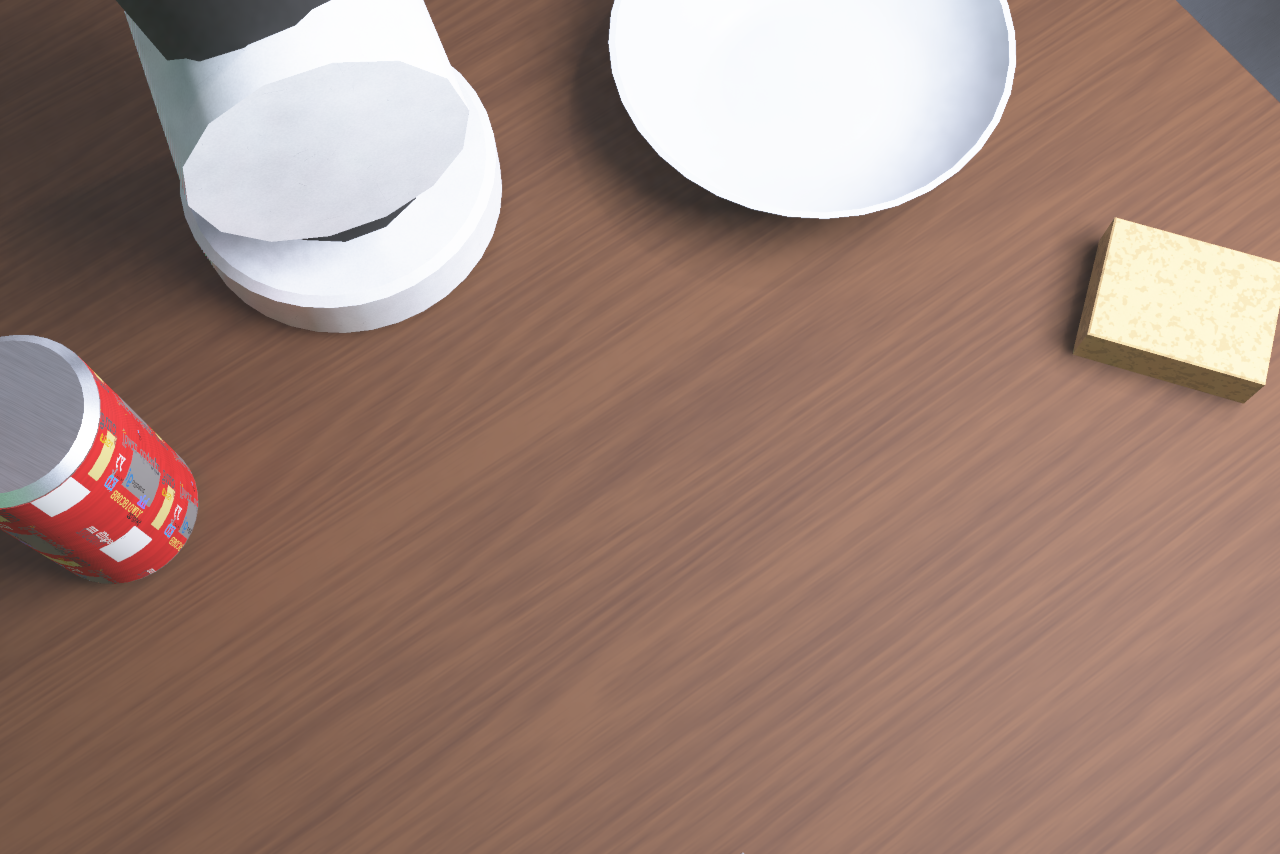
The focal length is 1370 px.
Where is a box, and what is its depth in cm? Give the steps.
Position in the image: (1180, 311)
Opposite edges: (1163, 380), (1201, 241)
Size in pixels = √((1201 - 1163)² + (380 - 241)²) = 144 px
True size ≈ 6.5 cm
Depth = focal length · true size / size in pixels = 1370 · 6.5 / 144 = 61.8 cm
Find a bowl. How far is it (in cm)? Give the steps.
Position in the image: (814, 95)
Opposite edges: (626, 109), (1003, 109)
Size in pixels = 1003 - 626 = 377 px
True size ≈ 17.0 cm
Depth = focal length · true size / size in pixels = 1370 · 17.0 / 377 = 61.8 cm
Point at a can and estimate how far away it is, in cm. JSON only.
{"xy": [85, 469], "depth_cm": 48.8}
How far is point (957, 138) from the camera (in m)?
0.631
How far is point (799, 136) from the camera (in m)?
0.657
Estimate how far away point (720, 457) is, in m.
0.607
